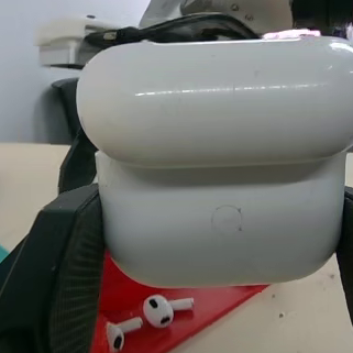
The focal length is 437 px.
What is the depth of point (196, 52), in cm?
7.7
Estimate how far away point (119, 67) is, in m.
0.076
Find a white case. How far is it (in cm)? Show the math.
Location: (226, 169)
Edge pixels: (97, 166), (346, 159)
Span in pixels = √((346 − 97)² + (166 − 159)²) = 249 px
True span ≈ 5.0 cm
Distance = focal length × true span ÷ span in pixels = 437 × 5.0 ÷ 249 = 8.8 cm
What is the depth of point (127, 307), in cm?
28.8
